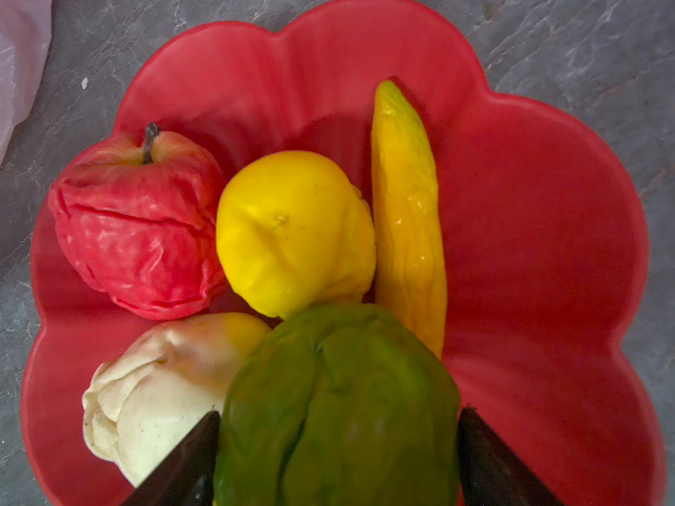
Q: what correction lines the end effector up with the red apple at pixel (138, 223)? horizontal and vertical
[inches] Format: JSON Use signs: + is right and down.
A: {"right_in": -2.6, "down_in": -1.8}
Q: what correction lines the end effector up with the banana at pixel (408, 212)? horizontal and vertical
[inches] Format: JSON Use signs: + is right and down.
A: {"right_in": 1.2, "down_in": -1.8}
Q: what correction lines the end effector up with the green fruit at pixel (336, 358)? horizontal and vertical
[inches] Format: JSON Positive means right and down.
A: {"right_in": 0.0, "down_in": -1.1}
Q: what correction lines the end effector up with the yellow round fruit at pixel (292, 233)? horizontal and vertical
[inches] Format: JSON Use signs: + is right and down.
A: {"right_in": -0.5, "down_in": -1.7}
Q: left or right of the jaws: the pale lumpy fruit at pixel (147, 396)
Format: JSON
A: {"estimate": "left"}
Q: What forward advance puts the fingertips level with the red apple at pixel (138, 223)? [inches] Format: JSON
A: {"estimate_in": 1.6}
